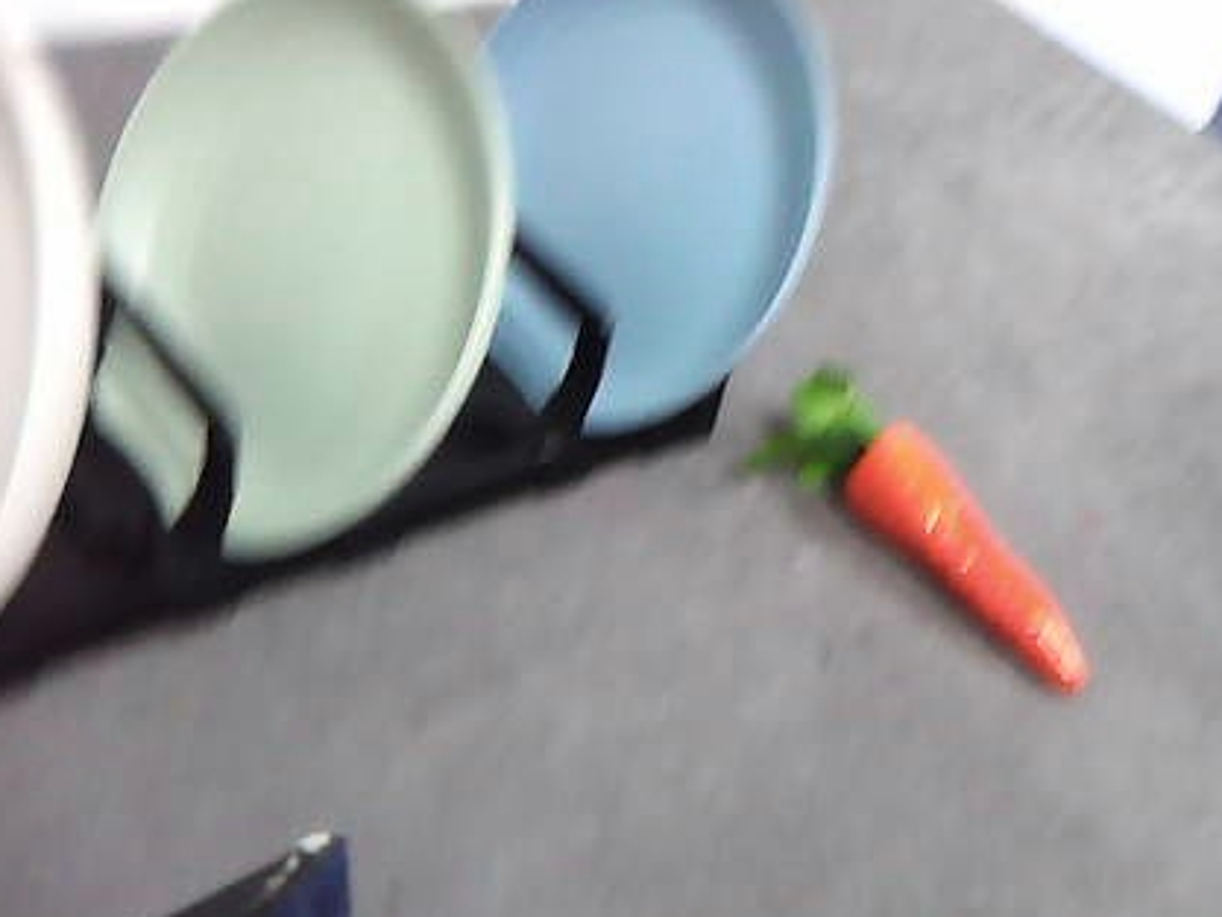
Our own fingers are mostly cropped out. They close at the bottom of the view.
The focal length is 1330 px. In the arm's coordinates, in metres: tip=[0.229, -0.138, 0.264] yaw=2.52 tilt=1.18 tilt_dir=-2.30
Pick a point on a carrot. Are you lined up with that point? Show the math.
Carrot: at (886, 470)
Going straight down, the gripper lands: below the picture
Error right in the picture ≈ 0.092 m
Error up in the picture ≈ 0.372 m
Picture right, in the arm's axes = (cos(yaw), sin(yaw)) = (cos(2.52), sin(2.52)) = (-0.813, 0.582)
Picture up, in the arm's axes = (-sin(yaw), cos(yaw)) = (-0.582, -0.813)
Move = error right · picture right + error up · picture up = 0.092 · (-0.813, 0.582) + 0.372 · (-0.582, -0.813) = (-0.291, -0.249) m
Target = tip + move = (0.229, -0.138) + (-0.291, -0.249) = (-0.062, -0.387) m
Length of the move = √((-0.291)² + (-0.249)²) = 0.383 m
Lined up (within 0.02 m)? 0.383 ≥ 0.02, so no
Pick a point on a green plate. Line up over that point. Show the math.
Green plate: at (306, 194)
Going straight down, the gripper lands: below the picture
Error right in the picture ≈ -0.146 m
Error up in the picture ≈ 0.379 m
Picture right, in the arm's axes = (cos(yaw), sin(yaw)) = (cos(2.52), sin(2.52)) = (-0.813, 0.582)
Picture up, in the arm's axes = (-sin(yaw), cos(yaw)) = (-0.582, -0.813)
Move = error right · picture right + error up · picture up = -0.146 · (-0.813, 0.582) + 0.379 · (-0.582, -0.813) = (-0.102, -0.393) m
Target = tip + move = (0.229, -0.138) + (-0.102, -0.393) = (0.127, -0.531) m
Length of the move = √((-0.102)² + (-0.393)²) = 0.406 m
Lined up to begin with (within 0.02 m)? 0.406 ≥ 0.02, so no
